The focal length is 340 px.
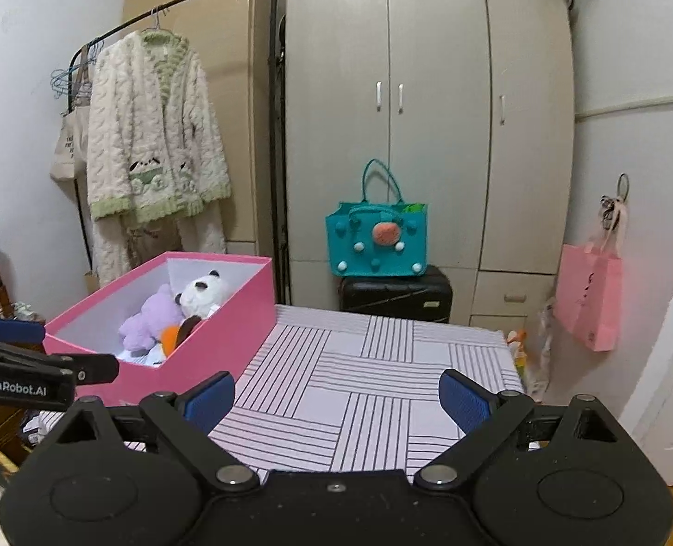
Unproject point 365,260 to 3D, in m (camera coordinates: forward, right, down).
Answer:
(1.052, 0.089, -0.039)

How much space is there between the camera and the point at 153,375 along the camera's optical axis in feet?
0.818

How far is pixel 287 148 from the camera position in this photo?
113.6 centimetres

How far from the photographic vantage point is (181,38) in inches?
36.29

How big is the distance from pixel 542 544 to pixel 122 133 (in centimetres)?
110.4

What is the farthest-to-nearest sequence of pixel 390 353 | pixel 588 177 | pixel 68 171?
pixel 68 171, pixel 588 177, pixel 390 353

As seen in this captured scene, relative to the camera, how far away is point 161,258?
53.1 cm

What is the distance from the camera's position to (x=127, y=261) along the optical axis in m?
0.955

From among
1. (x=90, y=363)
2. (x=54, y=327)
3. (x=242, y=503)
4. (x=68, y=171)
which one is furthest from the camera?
(x=68, y=171)

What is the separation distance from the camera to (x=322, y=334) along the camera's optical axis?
52.2 centimetres

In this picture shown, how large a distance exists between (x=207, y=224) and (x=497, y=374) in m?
1.190

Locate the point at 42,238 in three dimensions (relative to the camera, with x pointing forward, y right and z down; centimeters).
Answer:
(107.6, -125.8, -17.5)

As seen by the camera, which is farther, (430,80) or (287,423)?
(430,80)

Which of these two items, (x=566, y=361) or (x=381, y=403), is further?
(x=566, y=361)

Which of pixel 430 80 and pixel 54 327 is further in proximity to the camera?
pixel 430 80

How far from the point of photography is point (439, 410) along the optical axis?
0.360m

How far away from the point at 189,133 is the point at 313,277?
2.336 ft

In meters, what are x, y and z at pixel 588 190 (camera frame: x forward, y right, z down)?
(0.957, 0.883, -0.308)

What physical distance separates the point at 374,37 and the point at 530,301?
3.776 ft

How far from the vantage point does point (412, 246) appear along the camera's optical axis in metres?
1.017

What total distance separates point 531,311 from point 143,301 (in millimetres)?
1349

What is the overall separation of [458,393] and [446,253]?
1.161 m

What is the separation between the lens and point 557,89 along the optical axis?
937 mm
